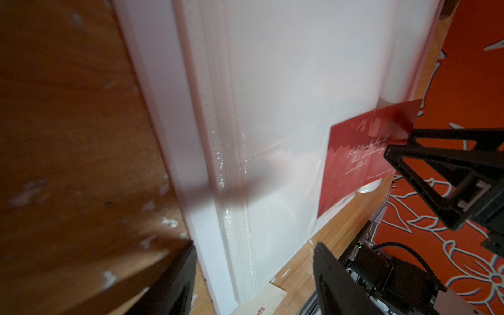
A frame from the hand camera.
Query: distance from fingertips to the red card?
A. 130.4cm
B. 27.1cm
C. 59.4cm
D. 12.3cm
Result: D.
